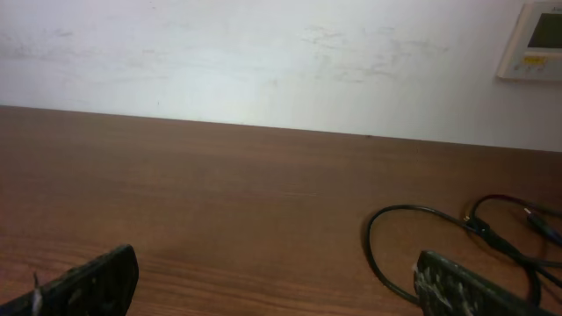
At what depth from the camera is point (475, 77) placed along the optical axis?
0.53 m

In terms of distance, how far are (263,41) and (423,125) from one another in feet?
1.21

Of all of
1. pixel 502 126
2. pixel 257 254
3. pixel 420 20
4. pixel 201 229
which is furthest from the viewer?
pixel 502 126

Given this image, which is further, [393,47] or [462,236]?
[393,47]

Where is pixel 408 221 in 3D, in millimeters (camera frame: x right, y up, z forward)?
(173, -86, 377)

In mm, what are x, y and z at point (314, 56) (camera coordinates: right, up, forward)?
(71, 196, 556)

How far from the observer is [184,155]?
0.51m

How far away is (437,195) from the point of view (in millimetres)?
432

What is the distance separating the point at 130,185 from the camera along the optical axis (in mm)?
423

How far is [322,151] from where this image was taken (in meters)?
0.54

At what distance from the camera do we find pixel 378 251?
12.98 inches

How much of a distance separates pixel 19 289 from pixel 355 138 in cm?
55.2

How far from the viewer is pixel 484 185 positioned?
0.46 m

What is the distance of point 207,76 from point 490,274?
0.57m

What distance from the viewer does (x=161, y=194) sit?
408 millimetres

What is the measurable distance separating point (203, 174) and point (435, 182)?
1.245 feet

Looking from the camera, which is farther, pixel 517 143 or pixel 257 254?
pixel 517 143
